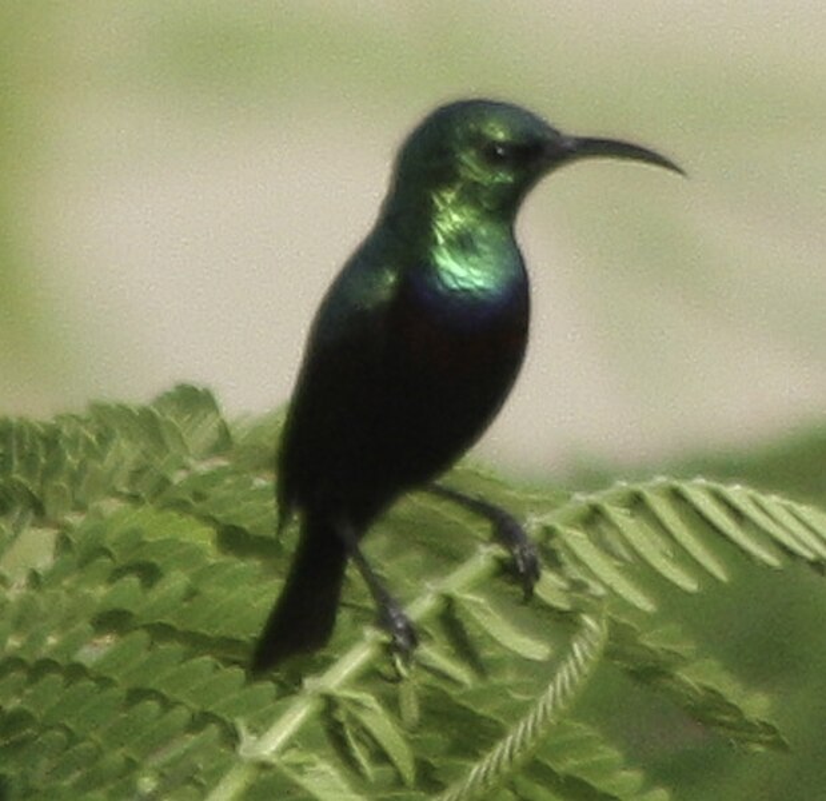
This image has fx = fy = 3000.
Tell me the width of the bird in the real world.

About 3.3 centimeters

